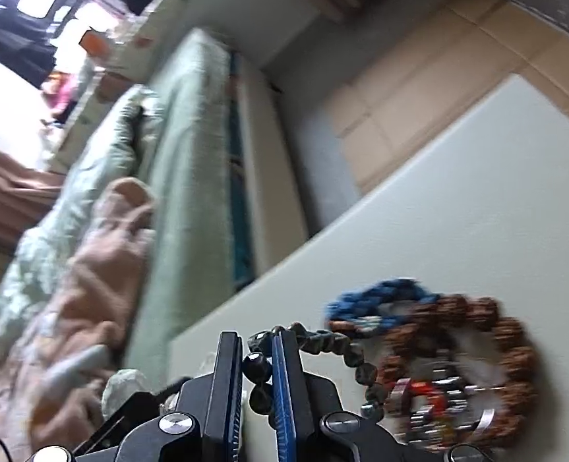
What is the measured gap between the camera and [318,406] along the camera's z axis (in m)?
0.089

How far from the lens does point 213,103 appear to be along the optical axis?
1.023m

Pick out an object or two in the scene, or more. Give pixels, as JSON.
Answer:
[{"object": "brown bead bracelet", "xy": [511, 362]}, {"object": "blue braided band", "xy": [380, 303]}]

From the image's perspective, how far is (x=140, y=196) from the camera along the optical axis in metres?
0.747

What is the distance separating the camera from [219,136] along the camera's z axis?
0.933 m

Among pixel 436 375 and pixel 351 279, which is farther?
pixel 351 279

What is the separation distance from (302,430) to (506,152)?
23.9cm

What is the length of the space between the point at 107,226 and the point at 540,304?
0.696 m

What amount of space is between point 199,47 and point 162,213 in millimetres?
820

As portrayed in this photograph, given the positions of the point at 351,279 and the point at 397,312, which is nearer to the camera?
the point at 397,312

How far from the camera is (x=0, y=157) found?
176.2 cm

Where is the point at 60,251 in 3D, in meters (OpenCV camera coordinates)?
(-0.610, 0.053, 0.996)

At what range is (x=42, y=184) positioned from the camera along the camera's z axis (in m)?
1.894

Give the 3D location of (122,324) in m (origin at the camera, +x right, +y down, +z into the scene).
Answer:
(-0.236, 0.137, 0.553)

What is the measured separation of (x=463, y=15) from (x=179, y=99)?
0.883m

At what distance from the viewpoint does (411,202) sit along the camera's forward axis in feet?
0.954

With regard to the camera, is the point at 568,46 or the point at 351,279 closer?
the point at 351,279

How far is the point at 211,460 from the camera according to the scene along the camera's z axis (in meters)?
0.072
